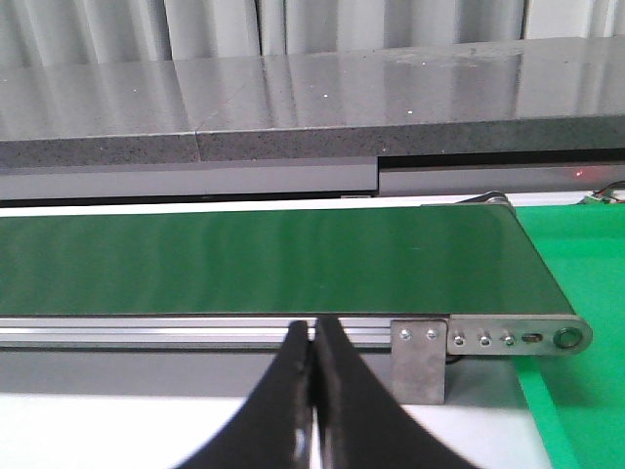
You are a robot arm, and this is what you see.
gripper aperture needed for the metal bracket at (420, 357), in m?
~0.034 m
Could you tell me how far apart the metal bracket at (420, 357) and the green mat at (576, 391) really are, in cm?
~11.0 cm
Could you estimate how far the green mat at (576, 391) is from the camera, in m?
~0.319 m
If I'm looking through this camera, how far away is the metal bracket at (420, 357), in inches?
~12.0 in
